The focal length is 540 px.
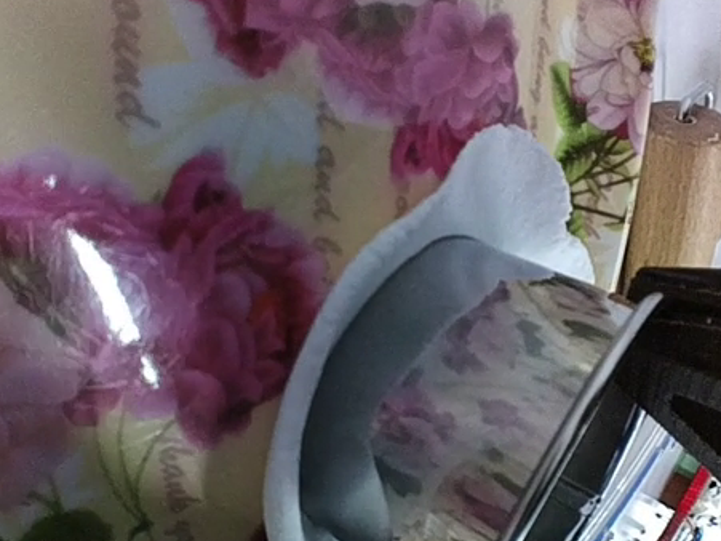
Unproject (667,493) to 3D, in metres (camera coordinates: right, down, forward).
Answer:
(0.451, 0.315, 0.660)

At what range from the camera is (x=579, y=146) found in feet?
0.358

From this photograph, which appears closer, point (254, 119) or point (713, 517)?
point (254, 119)

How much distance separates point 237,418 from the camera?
0.067 m

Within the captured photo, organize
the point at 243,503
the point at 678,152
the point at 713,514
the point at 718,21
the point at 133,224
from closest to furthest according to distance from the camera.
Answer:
the point at 133,224 < the point at 243,503 < the point at 678,152 < the point at 718,21 < the point at 713,514

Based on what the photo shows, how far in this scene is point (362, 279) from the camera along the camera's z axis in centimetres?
7.1

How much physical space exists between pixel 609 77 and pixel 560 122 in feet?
0.050

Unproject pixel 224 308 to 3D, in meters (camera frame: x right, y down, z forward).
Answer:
(-0.015, 0.004, 0.060)

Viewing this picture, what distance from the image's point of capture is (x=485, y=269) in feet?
0.244

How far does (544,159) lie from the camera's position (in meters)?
0.092

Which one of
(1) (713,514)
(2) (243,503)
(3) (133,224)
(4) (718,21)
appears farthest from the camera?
(1) (713,514)

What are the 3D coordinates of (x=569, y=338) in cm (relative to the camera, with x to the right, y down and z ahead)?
(2.5, 0.8, 6.2)

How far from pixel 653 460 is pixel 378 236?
1.272 feet

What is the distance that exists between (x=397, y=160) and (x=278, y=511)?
0.162ft

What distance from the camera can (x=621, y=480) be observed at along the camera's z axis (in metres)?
0.287

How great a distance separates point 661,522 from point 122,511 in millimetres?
865

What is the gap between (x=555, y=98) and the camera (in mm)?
101

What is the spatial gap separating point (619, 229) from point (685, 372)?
0.173 feet

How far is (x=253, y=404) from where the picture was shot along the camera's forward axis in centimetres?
6.8

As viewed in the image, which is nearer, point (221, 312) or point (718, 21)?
point (221, 312)

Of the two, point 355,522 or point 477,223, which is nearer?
point 355,522

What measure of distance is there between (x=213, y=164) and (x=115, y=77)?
0.014 metres

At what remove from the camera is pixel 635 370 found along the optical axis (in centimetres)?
7.9
